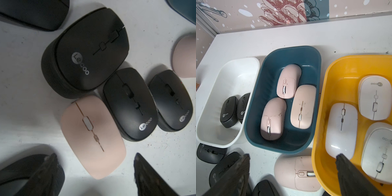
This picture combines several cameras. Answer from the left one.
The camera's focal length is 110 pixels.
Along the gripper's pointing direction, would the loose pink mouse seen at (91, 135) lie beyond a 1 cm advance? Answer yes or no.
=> Yes
